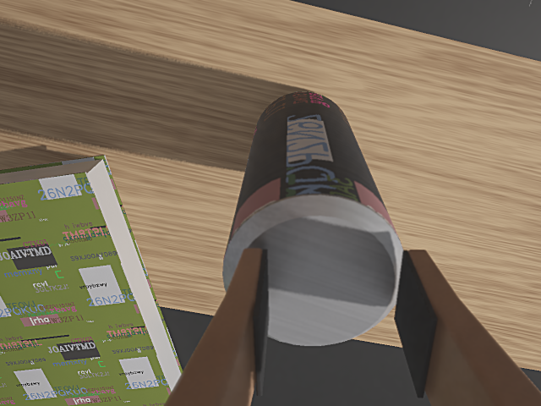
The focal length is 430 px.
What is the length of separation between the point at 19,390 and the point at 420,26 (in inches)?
13.34

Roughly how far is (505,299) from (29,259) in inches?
11.81

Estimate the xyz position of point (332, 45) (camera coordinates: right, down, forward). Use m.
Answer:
(0.032, -0.080, 0.218)

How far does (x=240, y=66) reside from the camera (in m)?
0.225

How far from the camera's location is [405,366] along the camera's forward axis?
31.6cm

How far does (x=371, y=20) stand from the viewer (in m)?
0.212

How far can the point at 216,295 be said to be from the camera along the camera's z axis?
0.292m

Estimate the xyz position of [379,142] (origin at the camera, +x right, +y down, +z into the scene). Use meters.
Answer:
(0.062, -0.034, 0.240)

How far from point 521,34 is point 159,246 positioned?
0.773ft

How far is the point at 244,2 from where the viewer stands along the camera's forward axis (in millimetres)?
211

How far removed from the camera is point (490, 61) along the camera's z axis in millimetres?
218

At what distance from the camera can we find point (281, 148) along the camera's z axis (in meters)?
0.151

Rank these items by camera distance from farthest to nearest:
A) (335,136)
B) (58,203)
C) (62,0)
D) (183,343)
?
1. (183,343)
2. (58,203)
3. (62,0)
4. (335,136)

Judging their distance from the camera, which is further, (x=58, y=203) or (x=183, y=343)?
(x=183, y=343)

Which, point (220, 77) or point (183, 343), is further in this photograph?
point (183, 343)

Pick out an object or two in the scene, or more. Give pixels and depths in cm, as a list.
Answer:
- book [43, 293]: 26.3 cm
- can [315, 225]: 11.2 cm

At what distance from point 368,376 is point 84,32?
0.956 ft

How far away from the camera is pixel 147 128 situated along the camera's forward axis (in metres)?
0.242
